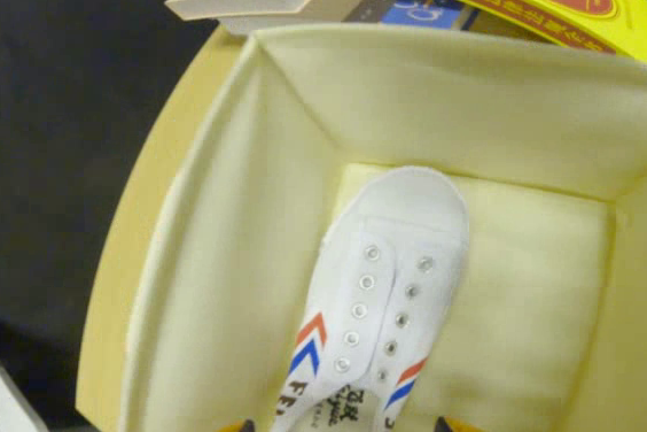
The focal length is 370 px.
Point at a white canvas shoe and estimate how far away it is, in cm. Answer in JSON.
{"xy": [375, 306], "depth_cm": 21.4}
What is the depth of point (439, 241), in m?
0.211
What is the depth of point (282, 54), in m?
0.133
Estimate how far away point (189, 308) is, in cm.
14.8
